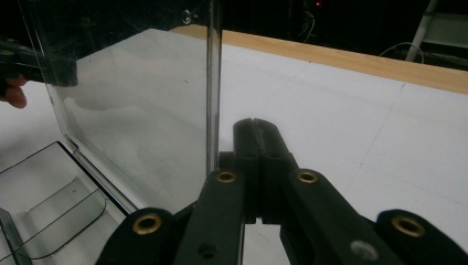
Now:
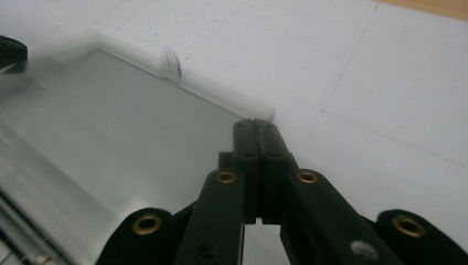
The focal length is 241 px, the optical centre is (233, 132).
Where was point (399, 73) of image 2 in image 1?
[427, 138]
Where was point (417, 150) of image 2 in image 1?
[450, 202]
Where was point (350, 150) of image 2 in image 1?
[387, 197]
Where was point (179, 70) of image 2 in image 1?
hidden
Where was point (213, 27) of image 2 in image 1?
[267, 97]
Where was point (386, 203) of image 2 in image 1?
hidden
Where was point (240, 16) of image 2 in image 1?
[288, 90]
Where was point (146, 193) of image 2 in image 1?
hidden
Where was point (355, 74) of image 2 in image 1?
[388, 137]
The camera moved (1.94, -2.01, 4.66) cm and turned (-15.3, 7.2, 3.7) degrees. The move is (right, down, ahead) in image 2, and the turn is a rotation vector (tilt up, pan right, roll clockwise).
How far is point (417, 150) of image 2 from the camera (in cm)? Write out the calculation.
In image 1: (450, 202)
Lens distortion: small
Corrected for the turn = (450, 202) rotated by (15.3, -7.2, -3.7) degrees = (397, 121)
Shift in y = 121 - 150 = -29 px
Pixels from centre = 121 - 132 = -11 px
Depth = (focal length × move down - pixels from centre × move ahead) / shift = (241 × (-2.01) - (-11) × 4.66) / (-29) = (-484.41 - (-51.26)) / (-29) = -433.15 / (-29) = 14.9 cm
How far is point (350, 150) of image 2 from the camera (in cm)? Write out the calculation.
In image 1: (387, 197)
Lens distortion: small
Corrected for the turn = (387, 197) rotated by (15.3, -7.2, -3.7) degrees = (345, 121)
Shift in y = 121 - 150 = -29 px
Pixels from centre = 121 - 132 = -11 px
Depth = (focal length × move down - pixels from centre × move ahead) / shift = (241 × (-2.01) - (-11) × 4.66) / (-29) = (-484.41 - (-51.26)) / (-29) = -433.15 / (-29) = 14.9 cm
